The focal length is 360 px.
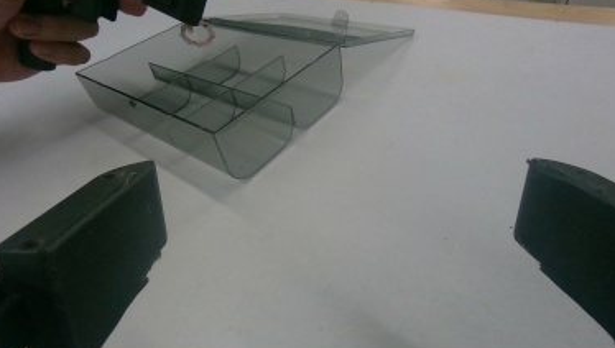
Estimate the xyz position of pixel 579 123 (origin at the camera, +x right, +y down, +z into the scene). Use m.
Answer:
(0.173, -0.032, 0.222)

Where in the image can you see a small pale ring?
(196,33)

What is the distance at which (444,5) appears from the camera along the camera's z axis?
45.3cm

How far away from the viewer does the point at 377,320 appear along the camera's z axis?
151mm

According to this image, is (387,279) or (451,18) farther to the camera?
(451,18)

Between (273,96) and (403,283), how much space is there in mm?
132

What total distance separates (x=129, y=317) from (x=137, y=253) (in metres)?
0.12

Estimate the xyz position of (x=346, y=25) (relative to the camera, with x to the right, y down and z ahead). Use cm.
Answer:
(4.3, -16.6, 39.7)

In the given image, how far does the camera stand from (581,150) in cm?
20.5

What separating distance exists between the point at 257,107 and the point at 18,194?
0.622 ft

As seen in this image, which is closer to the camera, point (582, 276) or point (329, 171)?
point (582, 276)

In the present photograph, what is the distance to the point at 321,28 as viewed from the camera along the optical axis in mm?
399

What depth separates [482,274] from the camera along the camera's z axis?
0.16 metres

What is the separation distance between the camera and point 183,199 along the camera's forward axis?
0.745 ft

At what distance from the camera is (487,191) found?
0.19 meters

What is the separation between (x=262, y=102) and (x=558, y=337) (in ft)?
0.60

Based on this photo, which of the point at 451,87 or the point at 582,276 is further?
the point at 451,87

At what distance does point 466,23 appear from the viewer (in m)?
0.35
